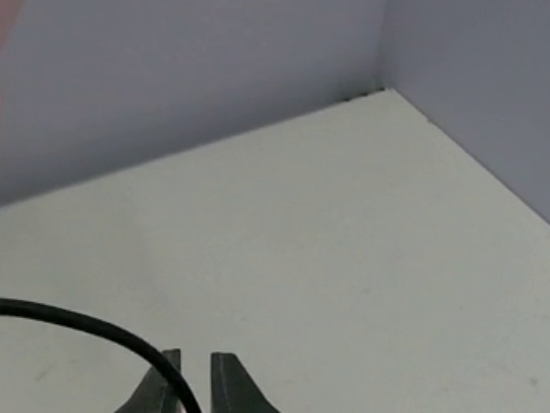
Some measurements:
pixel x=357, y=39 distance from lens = 0.932 meters
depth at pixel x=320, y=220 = 0.754 meters
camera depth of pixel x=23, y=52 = 0.704 meters
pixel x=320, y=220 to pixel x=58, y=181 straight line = 0.352 meters
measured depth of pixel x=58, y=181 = 0.829 meters
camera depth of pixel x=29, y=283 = 0.670 meters
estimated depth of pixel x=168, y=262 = 0.699 meters
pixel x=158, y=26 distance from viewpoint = 0.768 meters
